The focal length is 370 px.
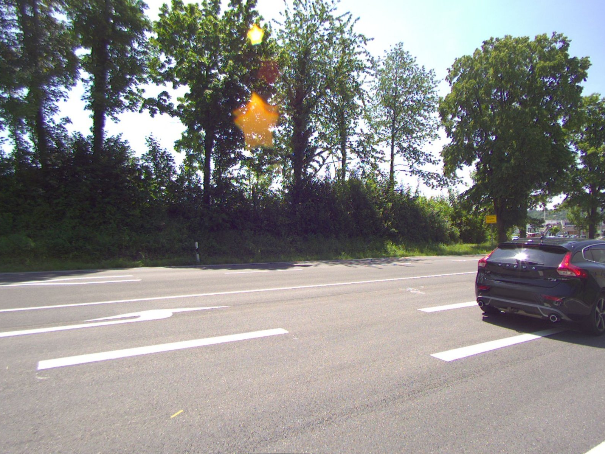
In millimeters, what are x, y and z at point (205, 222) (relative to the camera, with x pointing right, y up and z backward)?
(-5161, 228, -19487)

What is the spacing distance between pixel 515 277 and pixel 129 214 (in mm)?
17009

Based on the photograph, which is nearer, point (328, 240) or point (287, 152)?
point (328, 240)

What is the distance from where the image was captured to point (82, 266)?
13162 mm

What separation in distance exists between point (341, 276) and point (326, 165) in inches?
665

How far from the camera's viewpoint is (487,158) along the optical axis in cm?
3610

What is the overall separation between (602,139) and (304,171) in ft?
142

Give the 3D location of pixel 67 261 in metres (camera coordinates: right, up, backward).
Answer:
(-8.54, -1.19, -13.10)

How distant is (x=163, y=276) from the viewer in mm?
10093

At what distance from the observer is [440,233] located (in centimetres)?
3299

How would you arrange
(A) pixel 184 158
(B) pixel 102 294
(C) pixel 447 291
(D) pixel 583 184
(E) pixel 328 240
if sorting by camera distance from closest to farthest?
(C) pixel 447 291 < (B) pixel 102 294 < (A) pixel 184 158 < (E) pixel 328 240 < (D) pixel 583 184

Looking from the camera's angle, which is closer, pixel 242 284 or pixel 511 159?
pixel 242 284

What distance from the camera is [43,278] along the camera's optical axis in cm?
926

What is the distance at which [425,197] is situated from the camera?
3453 cm

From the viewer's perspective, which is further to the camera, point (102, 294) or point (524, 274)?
point (102, 294)

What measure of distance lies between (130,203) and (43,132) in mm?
4928

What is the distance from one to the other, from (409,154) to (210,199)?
17760 millimetres

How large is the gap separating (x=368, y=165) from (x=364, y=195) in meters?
2.29

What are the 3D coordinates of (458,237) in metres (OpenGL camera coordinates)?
(15.45, -1.03, -37.80)

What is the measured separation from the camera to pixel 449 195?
1616 inches

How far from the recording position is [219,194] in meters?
21.4

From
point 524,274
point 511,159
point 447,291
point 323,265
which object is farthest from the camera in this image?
point 511,159

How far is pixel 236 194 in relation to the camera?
72.0 ft
